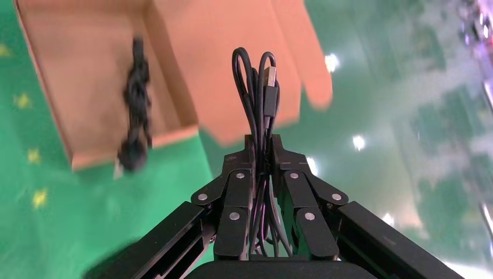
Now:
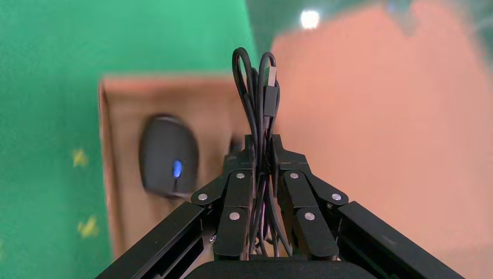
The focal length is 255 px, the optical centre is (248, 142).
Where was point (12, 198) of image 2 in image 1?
out of view
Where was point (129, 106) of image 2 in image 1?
[44, 21]
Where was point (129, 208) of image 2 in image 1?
[59, 95]
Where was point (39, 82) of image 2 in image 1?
out of view
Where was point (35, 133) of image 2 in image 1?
out of view
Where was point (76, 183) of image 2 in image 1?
[9, 76]
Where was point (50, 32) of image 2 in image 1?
out of view
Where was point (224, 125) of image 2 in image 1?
[129, 40]
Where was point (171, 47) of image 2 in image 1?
out of view
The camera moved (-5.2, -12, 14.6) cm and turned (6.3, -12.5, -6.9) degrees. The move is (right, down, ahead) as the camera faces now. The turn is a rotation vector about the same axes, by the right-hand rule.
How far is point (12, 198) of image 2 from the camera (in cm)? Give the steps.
Same point in image 1: out of view, so can't triangulate
Depth ≈ 22.6 cm
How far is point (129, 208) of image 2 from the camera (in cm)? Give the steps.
Same point in image 1: (59, 95)
Lens distortion: small
With the camera's turn undone = (59, 95) rotated by (-6.3, 12.5, 6.9) degrees = (141, 111)
Shift in y = 111 - 208 = -97 px
Pixels from centre = 111 - 142 = -31 px
Depth = (focal length * move down - pixels from centre * move ahead) / shift = (255 * (-12) - (-31) * 14.6) / (-97) = (-3060 - (-452.6)) / (-97) = -2607.4 / (-97) = 26.9 cm
